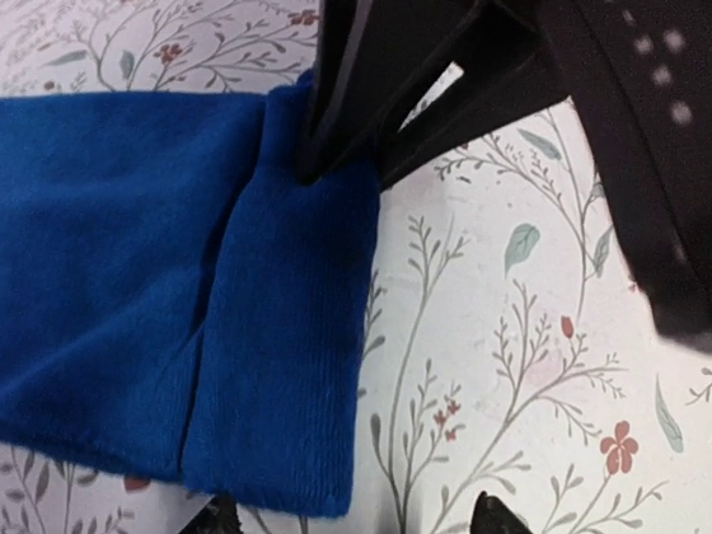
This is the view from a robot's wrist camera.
Would moving right or moving left take the gripper toward the bundled blue towel at (159, 295)? left
Relative to the gripper, is the floral table cover at (520, 380) on the right or the left in this photo? right
Does the bundled blue towel at (159, 295) need to move down or up in the image so that it reaches the floral table cover at (520, 380)? down
